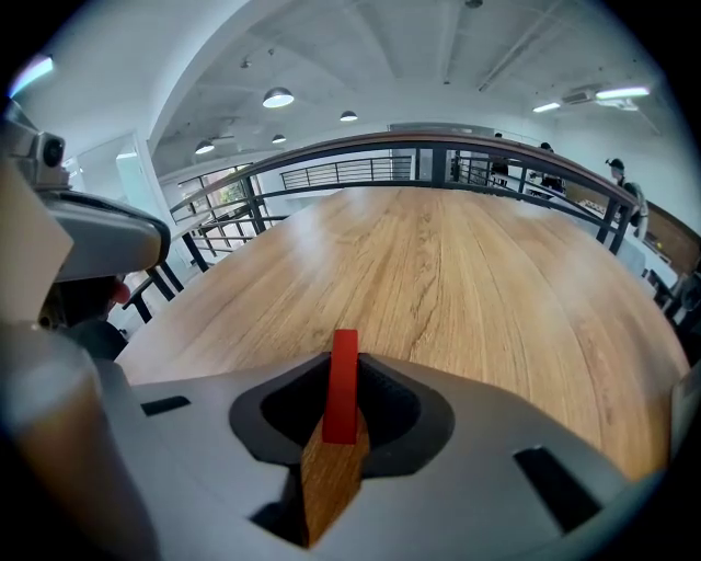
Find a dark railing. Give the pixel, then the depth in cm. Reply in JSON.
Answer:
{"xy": [437, 148], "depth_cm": 56.7}

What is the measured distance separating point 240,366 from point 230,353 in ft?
0.069

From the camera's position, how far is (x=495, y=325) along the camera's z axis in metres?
0.118

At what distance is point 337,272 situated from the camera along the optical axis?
21.0cm

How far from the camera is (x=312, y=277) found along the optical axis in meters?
0.208

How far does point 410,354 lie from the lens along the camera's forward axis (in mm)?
116

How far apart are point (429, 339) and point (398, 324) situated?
0.030m

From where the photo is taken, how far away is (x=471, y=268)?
0.183 meters

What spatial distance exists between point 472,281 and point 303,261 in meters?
0.226

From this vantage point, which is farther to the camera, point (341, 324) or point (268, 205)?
point (268, 205)

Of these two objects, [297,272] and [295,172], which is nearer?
[297,272]

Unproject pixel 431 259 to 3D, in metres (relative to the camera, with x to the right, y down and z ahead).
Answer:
(0.117, -0.022, 0.210)

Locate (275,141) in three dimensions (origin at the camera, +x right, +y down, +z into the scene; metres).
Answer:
(-2.632, -5.020, 4.956)

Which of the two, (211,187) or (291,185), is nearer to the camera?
(211,187)

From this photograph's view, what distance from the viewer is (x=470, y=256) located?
7.97 inches

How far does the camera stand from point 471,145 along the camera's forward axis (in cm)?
49.3

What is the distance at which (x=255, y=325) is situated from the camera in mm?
154

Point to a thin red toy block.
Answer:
(343, 382)

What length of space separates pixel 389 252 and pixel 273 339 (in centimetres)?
18.4
